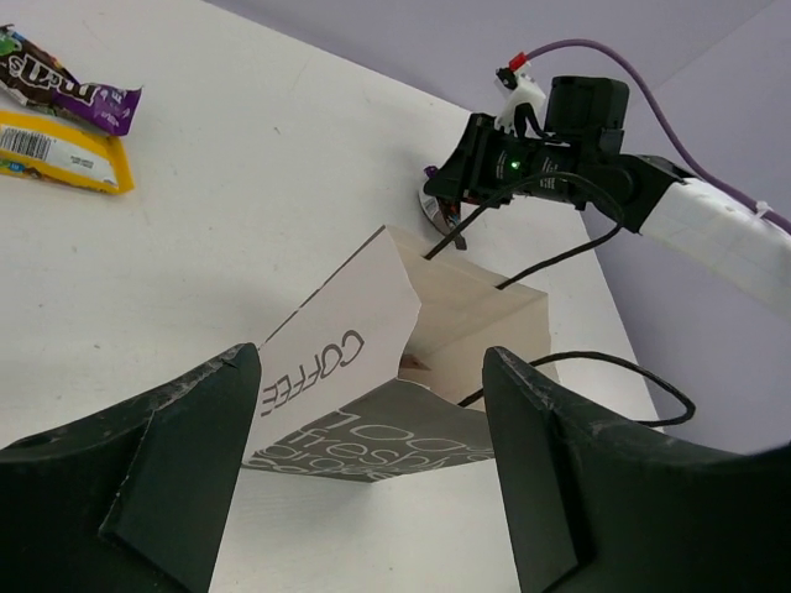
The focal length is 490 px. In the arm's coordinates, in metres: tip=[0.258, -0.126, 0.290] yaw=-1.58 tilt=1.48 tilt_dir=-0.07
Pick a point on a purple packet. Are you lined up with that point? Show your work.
Purple packet: pixel (33, 77)
Going straight down, the gripper lands at: (159, 496)
Offset right in the picture ≈ -0.182 m
Offset up in the picture ≈ 0.298 m
Picture right, in the arm's axes = (cos(yaw), sin(yaw)) = (cos(-1.58), sin(-1.58)) = (-0.009, -1.000)
Picture up, in the arm's axes = (-sin(yaw), cos(yaw)) = (1.000, -0.009)
Move = offset right × picture right + offset up × picture up = -0.182 × (-0.009, -1.000) + 0.298 × (1.000, -0.009) = (0.300, 0.179) m
Goal = tip + move = (0.258, -0.126) + (0.300, 0.179) = (0.558, 0.053) m
Length of the move = √(0.300² + 0.179²) = 0.349 m
Lined up (within 0.02 m)? 0.349 ≥ 0.02, so no
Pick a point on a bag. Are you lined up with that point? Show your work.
Bag: pixel (368, 367)
Going straight down, the gripper lands at: (159, 496)
Offset right in the picture ≈ 0.047 m
Offset up in the picture ≈ 0.037 m
Picture right, in the arm's axes = (cos(yaw), sin(yaw)) = (cos(-1.58), sin(-1.58)) = (-0.009, -1.000)
Picture up, in the arm's axes = (-sin(yaw), cos(yaw)) = (1.000, -0.009)
Move = offset right × picture right + offset up × picture up = 0.047 × (-0.009, -1.000) + 0.037 × (1.000, -0.009) = (0.037, -0.047) m
Goal = tip + move = (0.258, -0.126) + (0.037, -0.047) = (0.295, -0.173) m
Length of the move = √(0.037² + (-0.047)²) = 0.060 m
Lined up (within 0.02 m)? 0.060 ≥ 0.02, so no
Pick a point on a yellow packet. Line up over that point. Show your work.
Yellow packet: pixel (40, 148)
Going straight down, the gripper lands at: (159, 496)
Offset right in the picture ≈ -0.152 m
Offset up in the picture ≈ 0.223 m
Picture right, in the arm's axes = (cos(yaw), sin(yaw)) = (cos(-1.58), sin(-1.58)) = (-0.009, -1.000)
Picture up, in the arm's axes = (-sin(yaw), cos(yaw)) = (1.000, -0.009)
Move = offset right × picture right + offset up × picture up = -0.152 × (-0.009, -1.000) + 0.223 × (1.000, -0.009) = (0.224, 0.150) m
Goal = tip + move = (0.258, -0.126) + (0.224, 0.150) = (0.482, 0.024) m
Length of the move = √(0.224² + 0.150²) = 0.270 m
Lined up before the move (within 0.02 m)? 0.270 ≥ 0.02, so no
